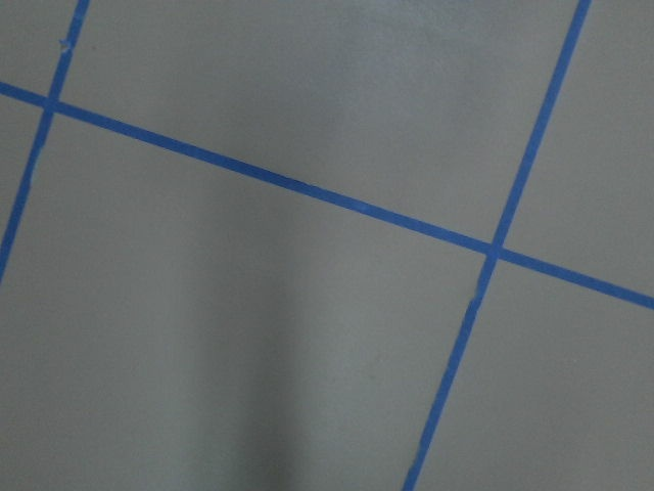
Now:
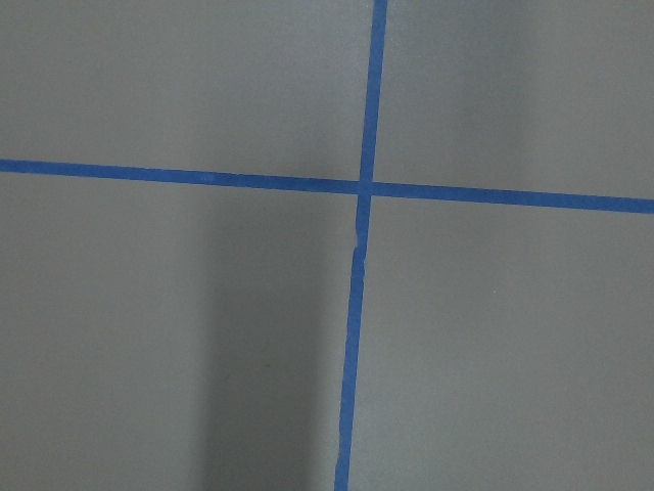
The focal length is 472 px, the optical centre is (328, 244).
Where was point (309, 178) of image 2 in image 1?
[449, 230]
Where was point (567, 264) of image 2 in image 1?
[637, 352]
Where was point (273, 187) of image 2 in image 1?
[416, 230]
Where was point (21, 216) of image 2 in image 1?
[178, 196]
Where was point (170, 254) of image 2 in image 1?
[310, 264]
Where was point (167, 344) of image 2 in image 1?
[289, 341]
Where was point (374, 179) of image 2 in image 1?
[504, 245]
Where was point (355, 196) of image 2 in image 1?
[483, 256]
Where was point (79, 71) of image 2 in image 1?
[264, 76]
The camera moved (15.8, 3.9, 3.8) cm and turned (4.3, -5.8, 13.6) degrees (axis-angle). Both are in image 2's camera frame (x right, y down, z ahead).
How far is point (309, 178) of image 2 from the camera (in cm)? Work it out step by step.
Same point in image 1: (449, 230)
Lens distortion: small
With the camera's turn undone = (449, 230) rotated by (-4.3, 5.8, -13.6) degrees = (498, 231)
Parallax in x = 498 − 309 = 189 px
Pixels from centre = 498 − 328 = 170 px
Depth = (focal length × move right − pixels from centre × move ahead) ÷ parallax = (472 × 15.8 − 170 × 3.8) ÷ 189 = (7457.6 − 646) ÷ 189 = 6811.6 ÷ 189 = 36.0 cm
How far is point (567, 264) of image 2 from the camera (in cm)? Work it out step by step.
Same point in image 1: (637, 352)
Lens distortion: small
With the camera's turn undone = (637, 352) rotated by (-4.3, 5.8, -13.6) degrees = (739, 310)
Parallax in x = 739 − 567 = 172 px
Pixels from centre = 739 − 328 = 411 px
Depth = (focal length × move right − pixels from centre × move ahead) ÷ parallax = (472 × 15.8 − 411 × 3.8) ÷ 172 = (7457.6 − 1561.8) ÷ 172 = 5895.8 ÷ 172 = 34.3 cm
